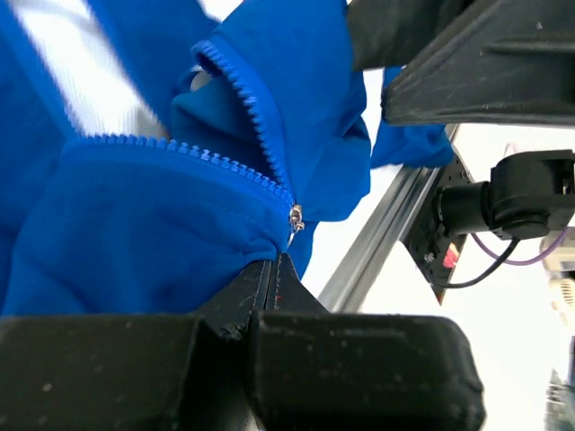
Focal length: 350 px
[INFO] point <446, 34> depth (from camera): 106mm.
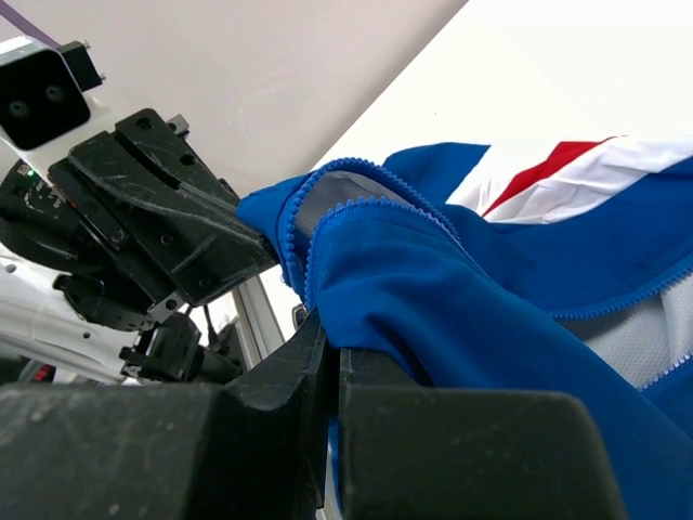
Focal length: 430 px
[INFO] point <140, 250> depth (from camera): 228mm.
